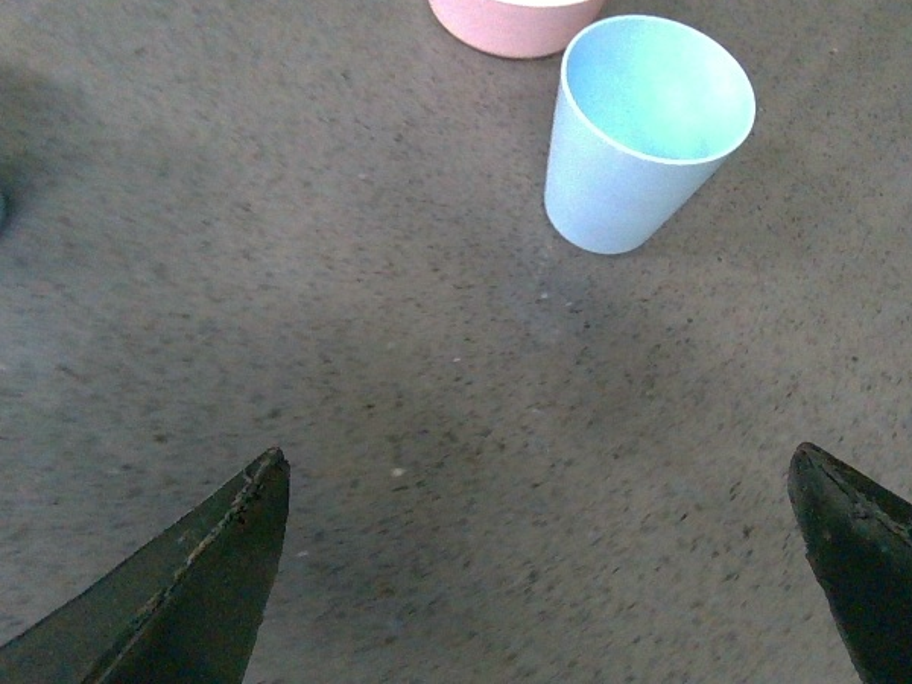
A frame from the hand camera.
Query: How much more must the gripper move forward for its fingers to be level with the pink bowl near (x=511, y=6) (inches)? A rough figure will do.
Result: 11
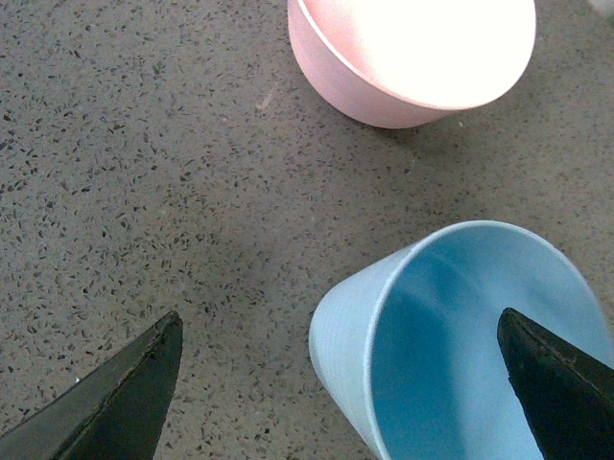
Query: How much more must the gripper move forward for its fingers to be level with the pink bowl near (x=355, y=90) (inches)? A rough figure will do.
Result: 4
